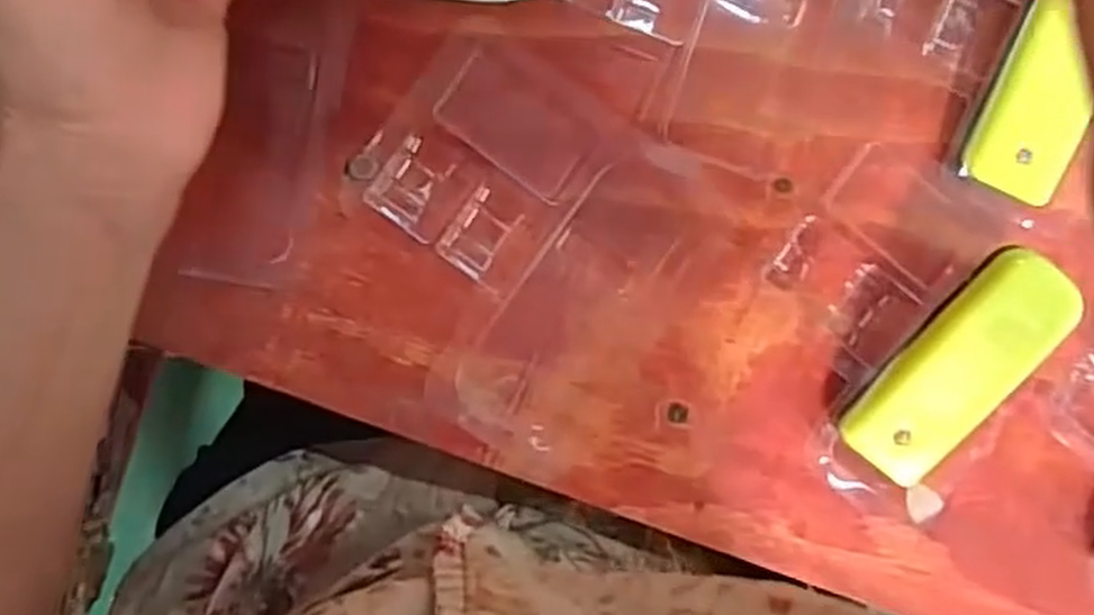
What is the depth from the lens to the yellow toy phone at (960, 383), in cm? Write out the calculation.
Edges: (866, 464), (1061, 269)
Actual size parallel to the image plane ≈ 11.0 cm
Size in pixels = √((1061 − 866)² + (464 − 269)²) = 276 px
Focal length ≈ 880 px
Depth = focal length × actual size ÷ size in pixels = 880 × 11.0 ÷ 276 = 35.1 cm
